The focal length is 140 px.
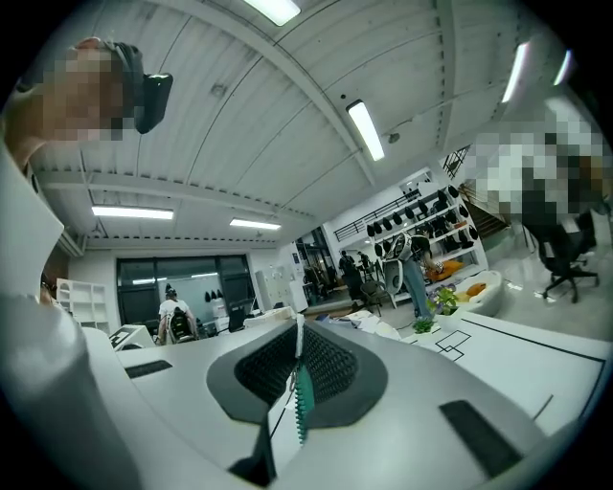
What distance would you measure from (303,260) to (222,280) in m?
2.629

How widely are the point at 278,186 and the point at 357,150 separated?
4.741 ft

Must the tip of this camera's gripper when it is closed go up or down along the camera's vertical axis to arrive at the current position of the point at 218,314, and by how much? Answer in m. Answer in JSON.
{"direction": "down", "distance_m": 1.386}

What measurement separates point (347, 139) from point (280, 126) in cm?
90.3

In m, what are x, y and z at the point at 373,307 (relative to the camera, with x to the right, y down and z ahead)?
(1.532, 1.281, 2.856)

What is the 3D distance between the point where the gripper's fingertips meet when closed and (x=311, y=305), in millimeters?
4891

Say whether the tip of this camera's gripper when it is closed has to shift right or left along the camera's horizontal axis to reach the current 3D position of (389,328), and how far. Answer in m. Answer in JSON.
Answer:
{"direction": "right", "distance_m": 0.544}

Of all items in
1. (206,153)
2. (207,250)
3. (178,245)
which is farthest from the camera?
(207,250)

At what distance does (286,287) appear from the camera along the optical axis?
423.3cm

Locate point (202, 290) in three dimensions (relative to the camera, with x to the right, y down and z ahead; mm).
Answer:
(-2534, 1051, 3181)

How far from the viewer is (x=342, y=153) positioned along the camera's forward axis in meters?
2.085

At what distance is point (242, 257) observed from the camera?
4.373 m

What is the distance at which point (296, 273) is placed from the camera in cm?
476.4

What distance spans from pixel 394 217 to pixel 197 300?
4.720m

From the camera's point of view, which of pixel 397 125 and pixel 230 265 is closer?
pixel 397 125

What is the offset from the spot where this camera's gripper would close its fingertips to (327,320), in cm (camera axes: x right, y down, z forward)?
(17.1, 42.7, 80.7)

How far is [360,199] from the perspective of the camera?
3.440 metres

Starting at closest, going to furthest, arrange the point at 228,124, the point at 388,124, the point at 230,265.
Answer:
1. the point at 228,124
2. the point at 388,124
3. the point at 230,265

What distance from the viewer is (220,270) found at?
372.2cm

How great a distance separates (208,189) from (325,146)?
187.3 cm

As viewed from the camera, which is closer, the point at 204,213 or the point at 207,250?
the point at 204,213

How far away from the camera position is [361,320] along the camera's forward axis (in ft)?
3.555

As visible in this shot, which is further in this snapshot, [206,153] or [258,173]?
[258,173]

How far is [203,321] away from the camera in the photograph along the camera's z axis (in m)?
2.863

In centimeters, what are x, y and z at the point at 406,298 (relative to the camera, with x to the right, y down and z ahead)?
(196.3, 93.0, 232.6)

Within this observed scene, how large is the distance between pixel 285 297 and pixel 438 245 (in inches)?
154.35

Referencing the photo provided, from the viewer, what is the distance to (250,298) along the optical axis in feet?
13.269
